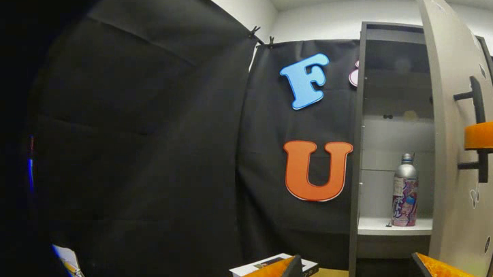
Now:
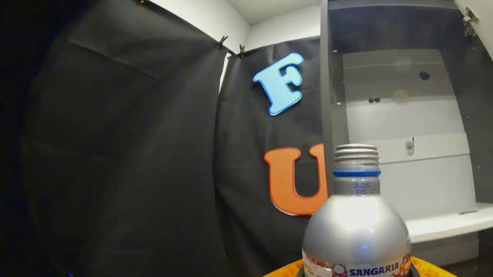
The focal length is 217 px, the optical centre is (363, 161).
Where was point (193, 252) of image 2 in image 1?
[209, 223]
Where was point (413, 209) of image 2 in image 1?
hidden
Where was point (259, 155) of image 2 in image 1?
[279, 144]
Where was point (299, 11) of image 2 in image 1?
[329, 6]
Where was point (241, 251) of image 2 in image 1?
[251, 228]
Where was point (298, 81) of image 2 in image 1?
[322, 81]
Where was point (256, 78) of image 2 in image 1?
[283, 72]
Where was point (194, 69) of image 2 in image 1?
[226, 57]
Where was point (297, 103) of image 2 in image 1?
[319, 101]
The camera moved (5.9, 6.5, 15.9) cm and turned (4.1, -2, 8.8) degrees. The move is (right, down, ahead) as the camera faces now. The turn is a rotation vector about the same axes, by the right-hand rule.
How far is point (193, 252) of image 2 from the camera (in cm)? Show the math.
In image 1: (209, 223)
Lens distortion: too large to triangulate
Depth ≈ 53.9 cm
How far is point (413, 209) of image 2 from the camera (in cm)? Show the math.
In image 1: hidden, so can't triangulate
Depth ≈ 54.0 cm
